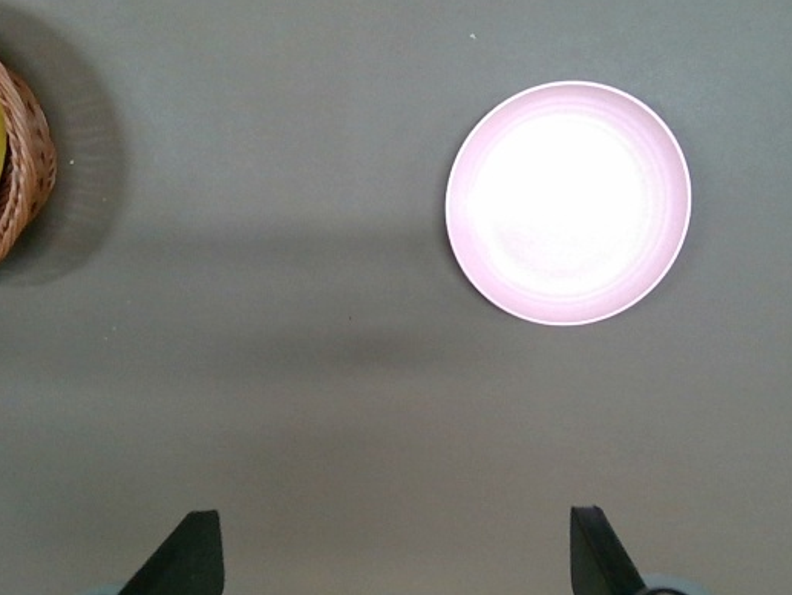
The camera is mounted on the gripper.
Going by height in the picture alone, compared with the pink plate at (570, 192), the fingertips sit lower.
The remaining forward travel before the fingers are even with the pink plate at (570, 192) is 34.4 cm.
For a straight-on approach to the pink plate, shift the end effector 12.6 cm right and 11.3 cm up.
